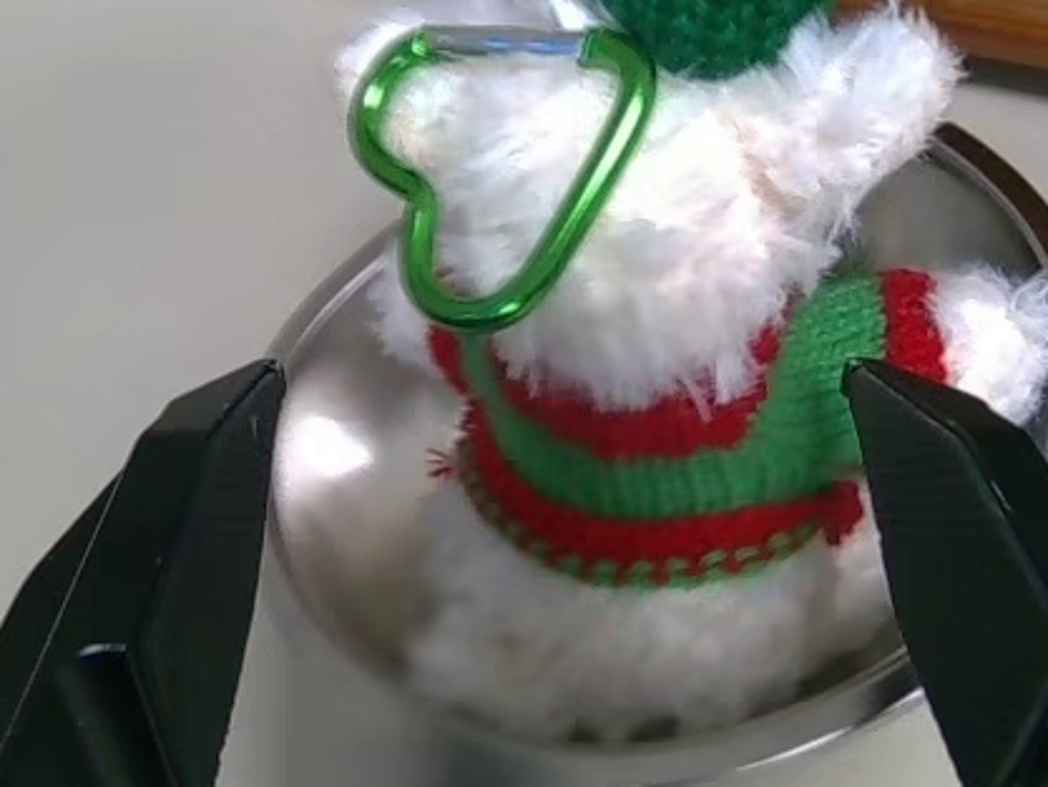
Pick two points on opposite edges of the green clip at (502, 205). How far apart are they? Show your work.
Physical size ~ 4.0 cm
Edge pixels: (502, 28), (502, 328)
Size in pixels = 328 - 28 = 300 px
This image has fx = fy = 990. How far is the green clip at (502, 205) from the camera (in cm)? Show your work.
Distance from the camera = focal length * physical size / size in pixels = 990 * 4.0 / 300 = 13.2 cm
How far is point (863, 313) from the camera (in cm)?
14.1
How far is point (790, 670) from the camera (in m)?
0.141
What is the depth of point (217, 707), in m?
0.083
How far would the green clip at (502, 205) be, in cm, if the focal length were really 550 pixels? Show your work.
Distance from the camera = focal length * physical size / size in pixels = 550 * 4.0 / 300 = 7.3 cm
